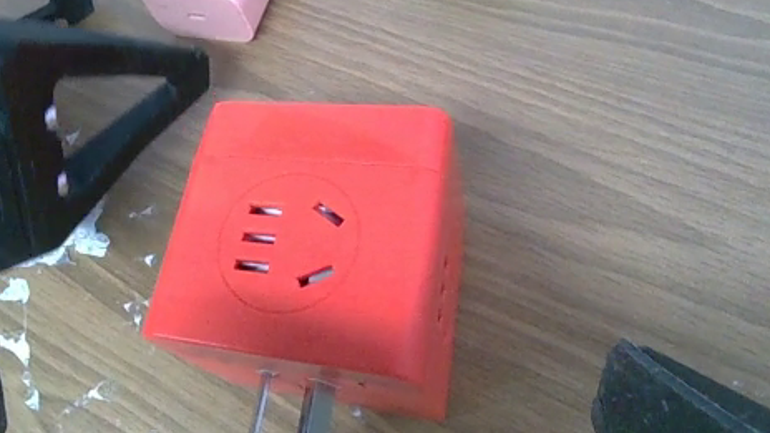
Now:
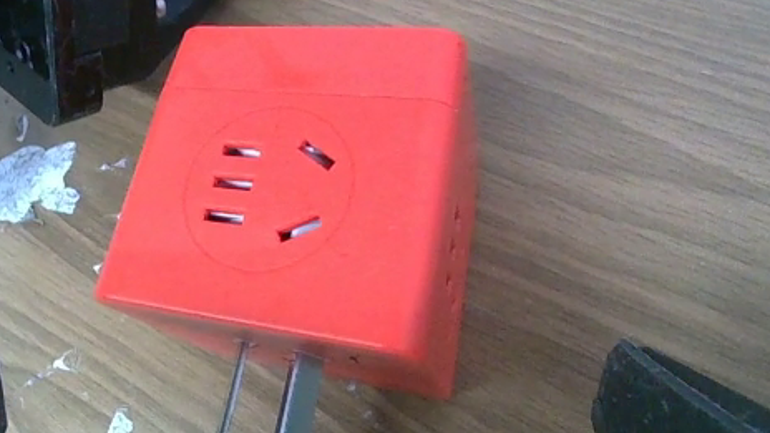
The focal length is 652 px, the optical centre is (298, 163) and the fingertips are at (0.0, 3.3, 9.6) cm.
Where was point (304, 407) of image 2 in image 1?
[320, 427]
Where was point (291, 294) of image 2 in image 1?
[309, 331]
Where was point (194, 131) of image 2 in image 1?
[225, 193]
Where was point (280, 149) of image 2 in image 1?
[298, 209]
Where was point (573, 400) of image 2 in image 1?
[550, 423]
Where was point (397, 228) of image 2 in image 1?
[396, 275]
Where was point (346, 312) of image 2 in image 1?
[355, 346]
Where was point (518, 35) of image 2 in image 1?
[501, 99]
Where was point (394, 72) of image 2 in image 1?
[392, 144]
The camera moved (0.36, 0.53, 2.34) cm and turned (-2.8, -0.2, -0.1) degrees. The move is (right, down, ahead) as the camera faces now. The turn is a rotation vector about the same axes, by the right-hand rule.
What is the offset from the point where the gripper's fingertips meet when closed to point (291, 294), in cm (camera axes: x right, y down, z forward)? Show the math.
Same point in image 1: (309, 331)
Lens distortion: small
With the camera's turn undone = (309, 331) rotated by (2.8, 0.2, 0.1) degrees = (311, 297)
Parallax in x = 311 - 291 = 20 px
Pixels from centre = 311 - 298 = 13 px
Depth = (focal length * move right - pixels from centre * move ahead) / parallax = (652 * 0.36 - 13 * 2.34) / 20 = (234.72 - 30.42) / 20 = 204.3 / 20 = 10.2 cm
Right of the camera = (x - centre x) * depth / focal length = (291 - 298) * 10.2 / 652 = -0.1 cm
Down from the camera = (y - centre y) * depth / focal length = (294 - 163) * 10.2 / 652 = 2.0 cm
From the fingertips = (right, down, depth) - fingertips = (-0.1, 2.0, 10.2) - (0.0, 3.3, 9.6) = (-0.1, -1.3, 0.6) cm
Is that point where the fingertips would close? maybe
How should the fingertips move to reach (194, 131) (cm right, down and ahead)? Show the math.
Same point in image 1: (225, 193)
Lens distortion: small
With the camera's turn undone = (225, 193) rotated by (2.8, 0.2, 0.1) degrees = (227, 161)
Parallax in x = 227 - 194 = 33 px
Pixels from centre = 227 - 298 = -71 px
Depth = (focal length * move right - pixels from centre * move ahead) / parallax = (652 * 0.36 - (-71) * 2.34) / 33 = (234.72 - (-166.14)) / 33 = 400.86 / 33 = 12.1 cm
Right of the camera = (x - centre x) * depth / focal length = (194 - 298) * 12.1 / 652 = -1.9 cm
Down from the camera = (y - centre y) * depth / focal length = (131 - 163) * 12.1 / 652 = -0.6 cm
From the fingertips = (right, down, depth) - fingertips = (-1.9, -0.6, 12.1) - (0.0, 3.3, 9.6) = (-1.9, -3.9, 2.5) cm
Is that point where the fingertips would close? no
